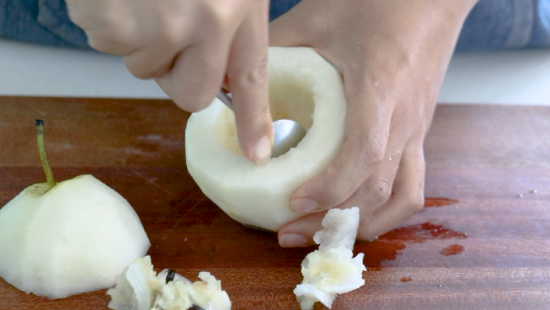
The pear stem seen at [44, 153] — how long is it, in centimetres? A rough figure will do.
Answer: 3cm.
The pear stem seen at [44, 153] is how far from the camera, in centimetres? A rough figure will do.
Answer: 27cm.
